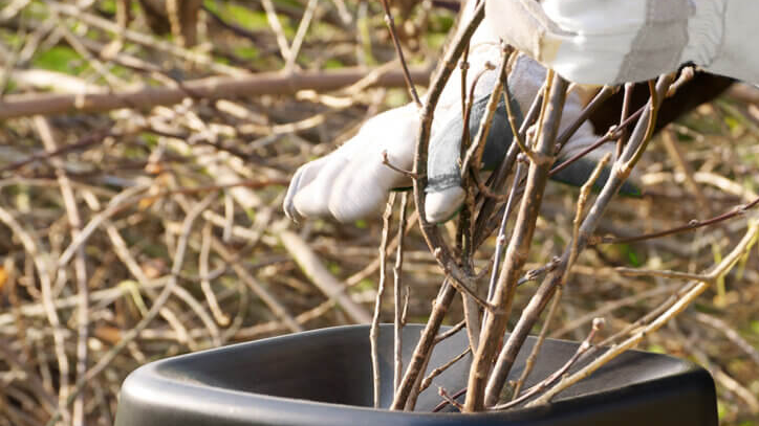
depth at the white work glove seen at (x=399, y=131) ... 43 in.
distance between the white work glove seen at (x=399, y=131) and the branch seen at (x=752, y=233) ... 10 in.
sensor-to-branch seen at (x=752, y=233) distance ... 37 in.
